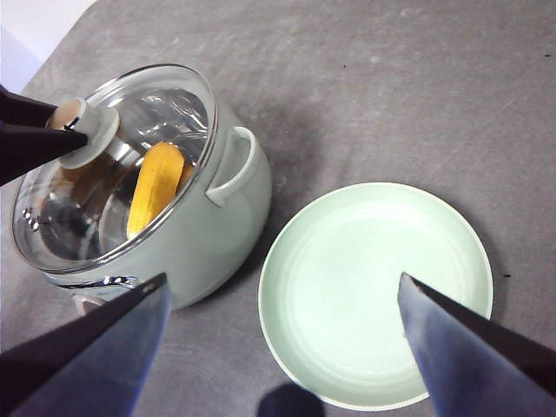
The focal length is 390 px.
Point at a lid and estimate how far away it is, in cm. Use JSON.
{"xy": [74, 200], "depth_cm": 43.6}
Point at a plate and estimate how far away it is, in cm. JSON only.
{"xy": [334, 264], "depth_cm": 38.0}
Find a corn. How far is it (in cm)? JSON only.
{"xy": [162, 162], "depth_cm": 43.9}
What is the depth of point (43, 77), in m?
0.918
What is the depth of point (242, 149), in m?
0.360
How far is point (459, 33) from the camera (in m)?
0.469
